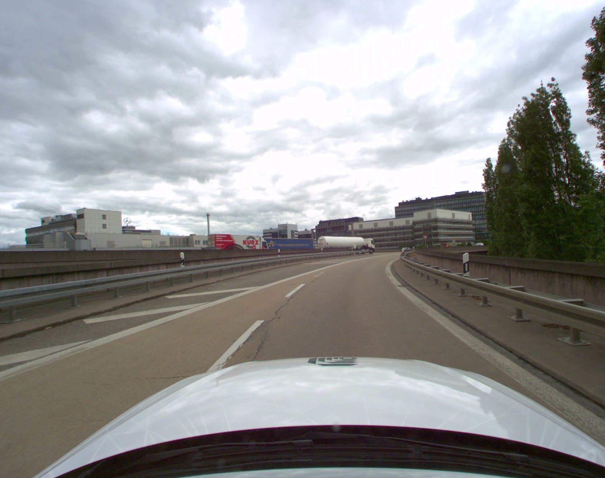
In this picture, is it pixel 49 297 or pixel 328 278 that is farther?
pixel 328 278

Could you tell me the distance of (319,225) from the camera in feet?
262

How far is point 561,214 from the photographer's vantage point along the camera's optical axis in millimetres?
17374

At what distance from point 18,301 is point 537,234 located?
2536 cm

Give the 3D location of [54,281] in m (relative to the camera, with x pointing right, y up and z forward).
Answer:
(-6.40, -1.10, 8.40)

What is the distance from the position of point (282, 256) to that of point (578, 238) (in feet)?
70.7

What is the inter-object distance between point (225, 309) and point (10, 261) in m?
27.0

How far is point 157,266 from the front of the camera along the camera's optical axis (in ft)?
41.0

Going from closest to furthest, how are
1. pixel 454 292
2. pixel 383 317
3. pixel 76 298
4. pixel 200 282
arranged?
pixel 383 317 → pixel 76 298 → pixel 454 292 → pixel 200 282

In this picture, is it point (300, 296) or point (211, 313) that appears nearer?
point (211, 313)

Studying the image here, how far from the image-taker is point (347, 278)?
1407 centimetres

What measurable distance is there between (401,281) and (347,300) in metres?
4.80

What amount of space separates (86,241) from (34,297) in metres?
85.0

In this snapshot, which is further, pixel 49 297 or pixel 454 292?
pixel 454 292

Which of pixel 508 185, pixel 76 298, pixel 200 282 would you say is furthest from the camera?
pixel 508 185

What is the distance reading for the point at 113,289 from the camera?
1029 cm

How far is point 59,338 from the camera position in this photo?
5437mm

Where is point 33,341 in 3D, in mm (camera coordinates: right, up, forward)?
(-4309, -1645, 5218)

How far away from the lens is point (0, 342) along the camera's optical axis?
5168mm

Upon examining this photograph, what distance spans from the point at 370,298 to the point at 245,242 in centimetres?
3984

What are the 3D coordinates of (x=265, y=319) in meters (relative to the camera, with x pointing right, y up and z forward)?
(-0.76, -1.70, 6.45)

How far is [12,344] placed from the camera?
16.9 ft

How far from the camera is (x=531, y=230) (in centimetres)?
1986
